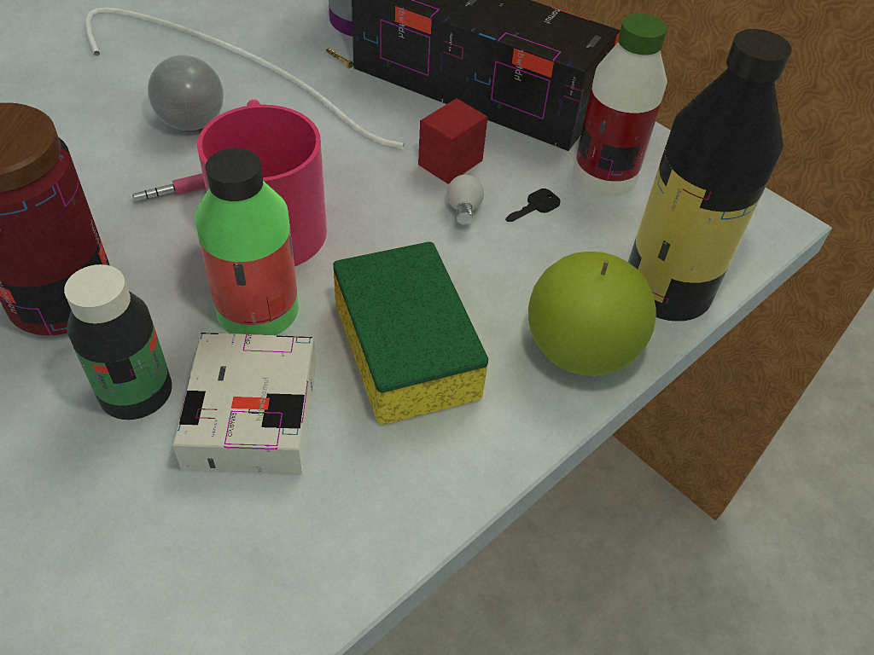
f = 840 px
distance camera to the ball at [185, 92]	0.626 metres
d(the bottle at [622, 108], the key at [538, 204])	0.092 metres
the key at [538, 204] depth estimate	0.629 metres
the spot at [270, 279] depth (from camera)	0.501 metres
